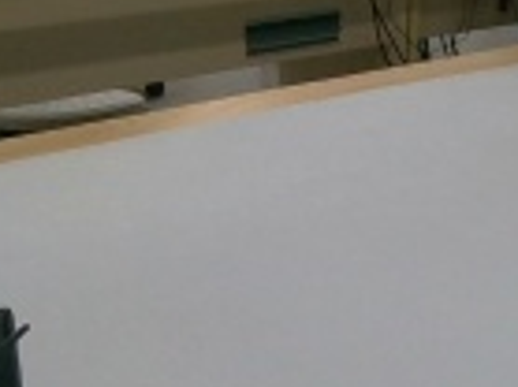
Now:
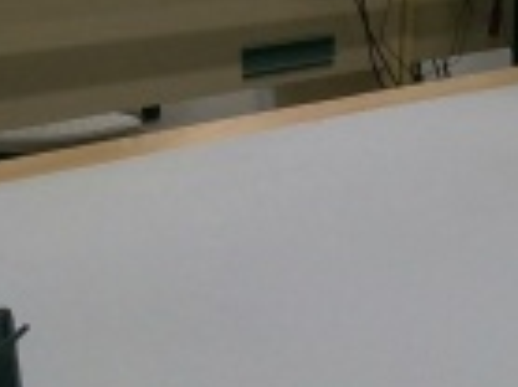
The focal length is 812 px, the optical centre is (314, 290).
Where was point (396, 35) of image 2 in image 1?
[403, 11]
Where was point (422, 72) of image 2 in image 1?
[430, 49]
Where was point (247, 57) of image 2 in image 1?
[251, 33]
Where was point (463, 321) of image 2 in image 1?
[469, 318]
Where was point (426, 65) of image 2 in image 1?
[433, 42]
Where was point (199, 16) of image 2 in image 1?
out of view
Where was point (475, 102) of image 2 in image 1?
[482, 81]
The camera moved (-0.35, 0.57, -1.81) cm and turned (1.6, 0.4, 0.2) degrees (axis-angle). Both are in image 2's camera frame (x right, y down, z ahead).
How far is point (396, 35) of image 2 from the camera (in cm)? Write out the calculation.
Match in image 1: (403, 11)
Lens distortion: small
Corrected for the turn = (403, 11) rotated by (-1.6, -0.4, -0.2) degrees = (396, 36)
Shift in y = 36 − 35 = 1 px, too small to triangulate
Depth ≈ 173.3 cm
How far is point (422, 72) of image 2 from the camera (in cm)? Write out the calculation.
Match in image 1: (430, 49)
Lens distortion: small
Corrected for the turn = (430, 49) rotated by (-1.6, -0.4, -0.2) degrees = (423, 73)
Shift in x = 423 − 422 = 1 px, too small to triangulate
Depth ≈ 180.7 cm
